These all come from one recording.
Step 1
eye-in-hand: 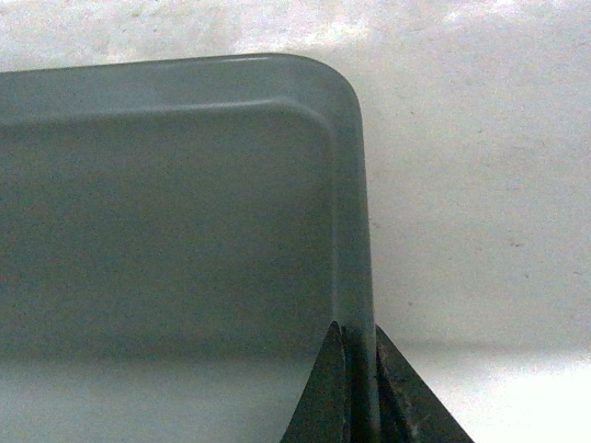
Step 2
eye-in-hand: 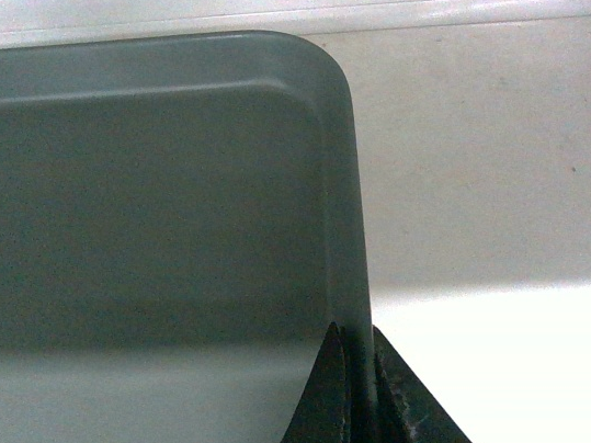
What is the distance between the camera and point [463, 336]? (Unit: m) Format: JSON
{"answer_m": 0.202}
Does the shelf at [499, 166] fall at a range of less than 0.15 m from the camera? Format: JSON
{"answer": false}
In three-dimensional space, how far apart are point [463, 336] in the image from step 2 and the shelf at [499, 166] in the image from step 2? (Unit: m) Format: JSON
{"answer_m": 0.113}
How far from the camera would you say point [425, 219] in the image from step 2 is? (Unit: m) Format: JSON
{"answer_m": 0.241}
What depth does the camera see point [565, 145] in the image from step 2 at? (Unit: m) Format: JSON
{"answer_m": 0.265}
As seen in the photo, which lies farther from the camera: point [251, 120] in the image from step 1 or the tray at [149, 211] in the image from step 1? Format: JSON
{"answer": "point [251, 120] in the image from step 1"}
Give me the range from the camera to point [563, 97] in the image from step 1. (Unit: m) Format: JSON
{"answer_m": 0.162}
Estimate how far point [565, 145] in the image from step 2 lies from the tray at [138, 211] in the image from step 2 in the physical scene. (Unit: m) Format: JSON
{"answer_m": 0.255}
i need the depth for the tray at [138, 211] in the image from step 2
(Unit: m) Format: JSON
{"answer_m": 0.131}
